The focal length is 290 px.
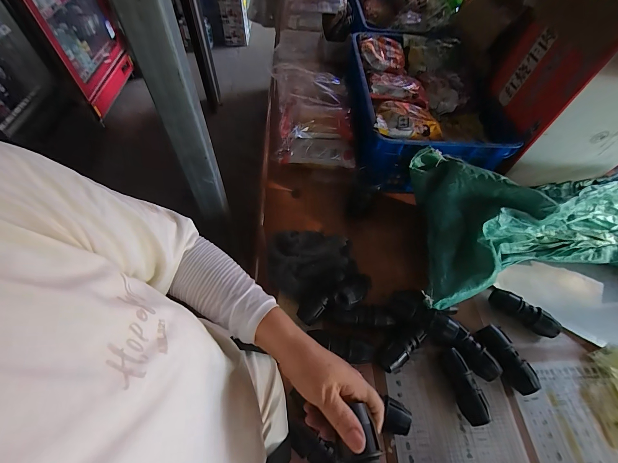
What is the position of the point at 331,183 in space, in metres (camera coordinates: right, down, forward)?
(0.061, -0.134, 0.800)

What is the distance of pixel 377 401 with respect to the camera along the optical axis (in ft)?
1.013

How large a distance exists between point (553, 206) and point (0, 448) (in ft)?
2.432

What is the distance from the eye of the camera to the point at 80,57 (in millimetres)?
1751

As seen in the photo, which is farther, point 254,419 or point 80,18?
point 80,18

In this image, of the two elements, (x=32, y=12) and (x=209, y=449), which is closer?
(x=209, y=449)

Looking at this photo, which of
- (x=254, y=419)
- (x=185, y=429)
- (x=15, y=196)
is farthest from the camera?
(x=254, y=419)

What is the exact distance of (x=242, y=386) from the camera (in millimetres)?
329

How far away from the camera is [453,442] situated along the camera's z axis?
46.8 centimetres

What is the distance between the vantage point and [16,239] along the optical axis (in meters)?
0.170

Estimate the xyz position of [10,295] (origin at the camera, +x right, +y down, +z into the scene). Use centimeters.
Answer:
(-16.3, 3.5, 15.7)

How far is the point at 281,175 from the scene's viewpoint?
2.596ft

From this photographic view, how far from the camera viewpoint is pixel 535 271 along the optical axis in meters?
0.650

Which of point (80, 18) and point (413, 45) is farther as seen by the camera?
point (80, 18)

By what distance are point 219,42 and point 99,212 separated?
2325 millimetres

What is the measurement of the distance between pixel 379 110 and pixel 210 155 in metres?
0.428

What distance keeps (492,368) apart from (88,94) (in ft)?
7.762

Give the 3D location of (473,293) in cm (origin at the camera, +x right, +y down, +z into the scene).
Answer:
(29.6, 11.2, 51.9)

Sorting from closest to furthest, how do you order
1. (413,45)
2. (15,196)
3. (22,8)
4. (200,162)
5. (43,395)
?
(43,395)
(15,196)
(200,162)
(413,45)
(22,8)

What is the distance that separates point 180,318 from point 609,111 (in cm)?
85.5

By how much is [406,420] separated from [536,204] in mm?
458

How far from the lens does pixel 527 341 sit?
56.8 centimetres

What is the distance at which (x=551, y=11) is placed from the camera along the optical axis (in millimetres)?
585
